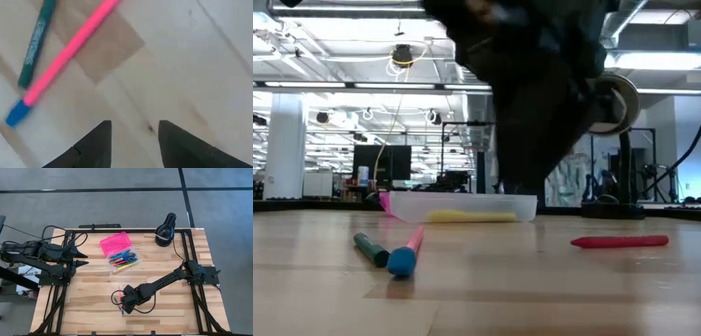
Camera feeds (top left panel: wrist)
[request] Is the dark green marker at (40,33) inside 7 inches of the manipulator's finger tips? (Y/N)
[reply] Y
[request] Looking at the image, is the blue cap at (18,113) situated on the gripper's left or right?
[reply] left
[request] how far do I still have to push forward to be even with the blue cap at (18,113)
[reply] about 4.3 centimetres
